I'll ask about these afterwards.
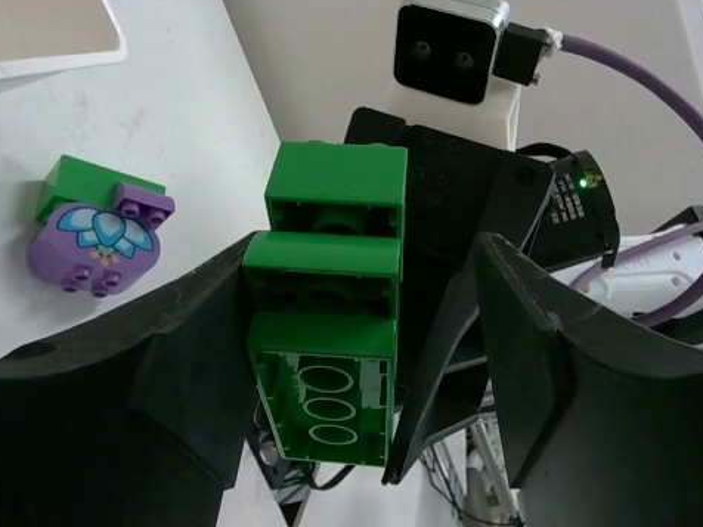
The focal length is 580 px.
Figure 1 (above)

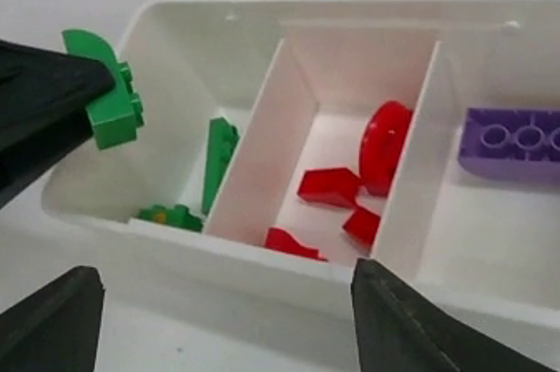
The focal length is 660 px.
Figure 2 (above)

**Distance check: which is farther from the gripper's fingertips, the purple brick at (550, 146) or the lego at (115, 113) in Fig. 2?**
The purple brick.

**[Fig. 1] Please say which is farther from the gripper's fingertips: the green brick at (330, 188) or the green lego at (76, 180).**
The green lego.

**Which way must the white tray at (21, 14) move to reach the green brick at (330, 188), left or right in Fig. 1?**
Right.

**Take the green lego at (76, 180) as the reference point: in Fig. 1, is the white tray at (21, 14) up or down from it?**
Up.

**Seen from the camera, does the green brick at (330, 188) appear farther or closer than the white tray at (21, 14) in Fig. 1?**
Closer.

